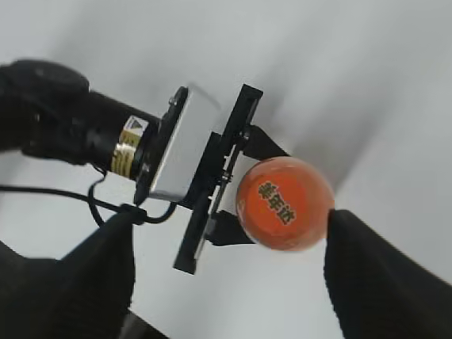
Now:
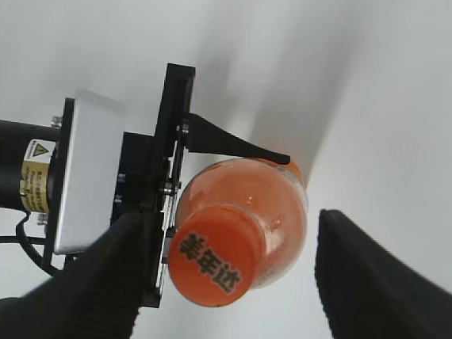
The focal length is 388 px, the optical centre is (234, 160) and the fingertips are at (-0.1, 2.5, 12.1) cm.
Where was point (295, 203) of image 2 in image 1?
[328, 197]
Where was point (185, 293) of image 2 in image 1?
[256, 220]
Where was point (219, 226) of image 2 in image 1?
[288, 180]
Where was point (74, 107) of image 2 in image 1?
[188, 93]
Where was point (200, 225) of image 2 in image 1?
[274, 177]
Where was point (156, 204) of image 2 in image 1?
[210, 188]
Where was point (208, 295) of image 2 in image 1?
[271, 224]
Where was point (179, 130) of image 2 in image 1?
[241, 135]
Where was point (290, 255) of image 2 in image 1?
[310, 239]
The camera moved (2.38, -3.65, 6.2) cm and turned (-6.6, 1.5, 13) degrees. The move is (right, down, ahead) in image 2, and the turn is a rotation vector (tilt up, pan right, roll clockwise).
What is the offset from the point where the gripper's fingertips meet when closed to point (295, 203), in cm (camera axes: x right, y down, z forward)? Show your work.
In image 1: (328, 197)
Lens distortion: small
With the camera's turn undone = (328, 197) rotated by (6.6, -1.5, -13) degrees = (318, 132)
Parallax in y = 132 − 203 = -71 px
Pixels from centre = 132 − 160 = -28 px
Depth = (focal length × move down − pixels from centre × move ahead) ÷ parallax = (388 × (-3.65) − (-28) × 6.2) ÷ (-71) = (-1416.2 − (-173.6)) ÷ (-71) = -1242.6 ÷ (-71) = 17.5 cm
Right of the camera = (x − centre x) × depth ÷ focal length = (295 − 234) × 17.5 ÷ 388 = 2.8 cm
Down from the camera = (y − centre y) × depth ÷ focal length = (203 − 160) × 17.5 ÷ 388 = 1.9 cm
Offset = (right, down, depth) − fingertips = (2.8, 1.9, 17.5) − (-0.1, 2.5, 12.1) = (2.9, -0.6, 5.4) cm
Would the fingertips close on that exact spot? no
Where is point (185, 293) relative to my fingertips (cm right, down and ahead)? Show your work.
In image 1: (256, 220)
Lens distortion: small
With the camera's turn undone = (256, 220) rotated by (6.6, -1.5, -13) degrees = (253, 170)
Parallax in y = 170 − 293 = -123 px
Pixels from centre = 170 − 160 = 10 px
Depth = (focal length × move down − pixels from centre × move ahead) ÷ parallax = (388 × (-3.65) − 10 × 6.2) ÷ (-123) = (-1416.2 − 62) ÷ (-123) = -1478.2 ÷ (-123) = 12.0 cm
Right of the camera = (x − centre x) × depth ÷ focal length = (185 − 234) × 12.0 ÷ 388 = -1.5 cm
Down from the camera = (y − centre y) × depth ÷ focal length = (293 − 160) × 12.0 ÷ 388 = 4.1 cm
Offset = (right, down, depth) − fingertips = (-1.5, 4.1, 12.0) − (-0.1, 2.5, 12.1) = (-1.4, 1.6, -0.1) cm
Would the fingertips close on that exact spot? maybe
